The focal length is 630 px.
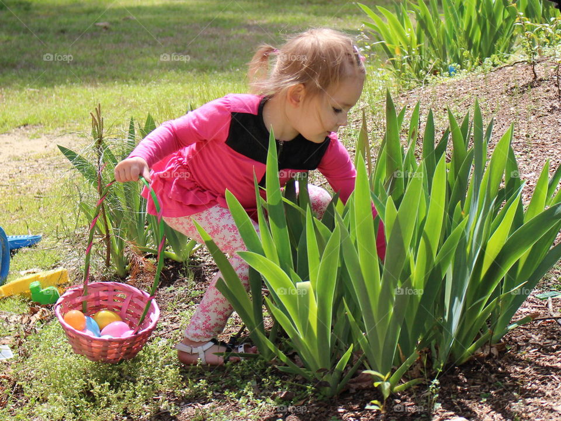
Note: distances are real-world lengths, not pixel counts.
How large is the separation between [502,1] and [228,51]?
3.89m

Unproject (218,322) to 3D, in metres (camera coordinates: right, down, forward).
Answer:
(-0.20, 0.36, 2.05)

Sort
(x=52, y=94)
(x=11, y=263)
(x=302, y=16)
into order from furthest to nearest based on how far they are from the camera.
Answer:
1. (x=302, y=16)
2. (x=52, y=94)
3. (x=11, y=263)

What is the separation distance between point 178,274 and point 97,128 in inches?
27.3

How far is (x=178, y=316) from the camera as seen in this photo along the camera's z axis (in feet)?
7.89

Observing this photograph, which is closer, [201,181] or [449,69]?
[201,181]

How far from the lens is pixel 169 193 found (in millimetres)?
2193

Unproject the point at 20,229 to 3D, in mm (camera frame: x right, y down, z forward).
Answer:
(-1346, 98, 3264)

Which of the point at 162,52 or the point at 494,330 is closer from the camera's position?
the point at 494,330

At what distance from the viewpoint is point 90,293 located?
2.23 metres

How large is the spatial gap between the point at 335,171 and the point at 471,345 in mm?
835

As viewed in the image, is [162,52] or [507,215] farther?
[162,52]

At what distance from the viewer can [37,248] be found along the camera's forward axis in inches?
121

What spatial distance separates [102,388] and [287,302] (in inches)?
30.2

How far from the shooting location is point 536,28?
3.79 metres

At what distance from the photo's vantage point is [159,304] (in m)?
2.50

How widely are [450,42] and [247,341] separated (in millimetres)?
2877

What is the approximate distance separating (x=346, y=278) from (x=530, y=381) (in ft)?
1.90

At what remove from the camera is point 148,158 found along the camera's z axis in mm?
1956

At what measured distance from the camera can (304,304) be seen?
1.56 meters

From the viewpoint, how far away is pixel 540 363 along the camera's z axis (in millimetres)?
1789

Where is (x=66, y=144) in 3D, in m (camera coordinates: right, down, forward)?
(-1.50, -0.46, 4.43)

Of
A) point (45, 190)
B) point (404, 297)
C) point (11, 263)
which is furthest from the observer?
point (45, 190)
